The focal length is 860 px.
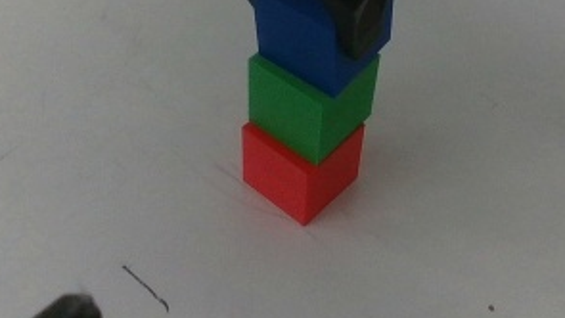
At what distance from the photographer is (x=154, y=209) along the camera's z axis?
0.501 meters

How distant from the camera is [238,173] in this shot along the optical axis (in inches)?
20.51

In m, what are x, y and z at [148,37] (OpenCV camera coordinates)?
(-0.091, -0.083, 0.589)

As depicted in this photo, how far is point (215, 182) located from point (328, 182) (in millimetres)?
71

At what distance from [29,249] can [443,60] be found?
296mm

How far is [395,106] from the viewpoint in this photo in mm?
562

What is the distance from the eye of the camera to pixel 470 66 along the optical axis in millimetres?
589

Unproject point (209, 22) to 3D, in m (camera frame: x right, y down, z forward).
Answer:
(-0.051, -0.096, 0.602)

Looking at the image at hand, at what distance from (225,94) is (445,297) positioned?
19.2 centimetres

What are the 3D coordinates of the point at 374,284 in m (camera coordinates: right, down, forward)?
(0.051, 0.069, 0.478)

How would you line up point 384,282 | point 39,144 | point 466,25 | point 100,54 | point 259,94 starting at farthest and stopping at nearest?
point 466,25 > point 100,54 > point 39,144 > point 384,282 > point 259,94

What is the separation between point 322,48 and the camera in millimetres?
392

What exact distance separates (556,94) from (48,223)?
0.336 meters

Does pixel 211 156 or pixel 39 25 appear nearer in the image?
pixel 211 156

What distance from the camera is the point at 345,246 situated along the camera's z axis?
0.492 metres

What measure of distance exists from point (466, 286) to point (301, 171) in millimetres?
113

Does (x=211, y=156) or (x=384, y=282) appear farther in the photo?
(x=211, y=156)

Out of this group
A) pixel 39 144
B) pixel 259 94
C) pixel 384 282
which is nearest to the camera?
pixel 259 94

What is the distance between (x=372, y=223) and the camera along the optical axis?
50.3 centimetres

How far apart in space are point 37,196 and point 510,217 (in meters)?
0.276

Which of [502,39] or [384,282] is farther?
[502,39]

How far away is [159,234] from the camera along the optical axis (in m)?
0.490

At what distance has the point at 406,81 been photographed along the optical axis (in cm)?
57.7
